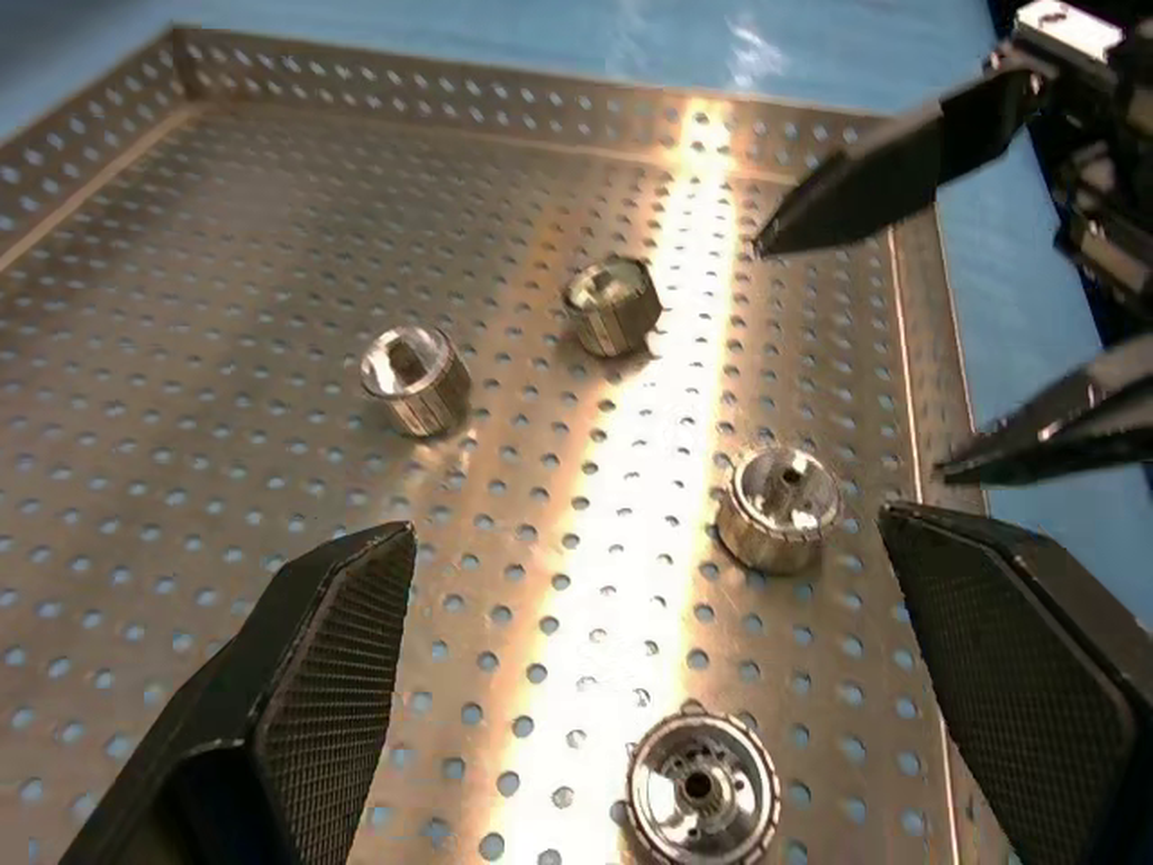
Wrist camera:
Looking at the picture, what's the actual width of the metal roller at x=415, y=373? 1.3 inches
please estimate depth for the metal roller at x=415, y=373 10.5 inches
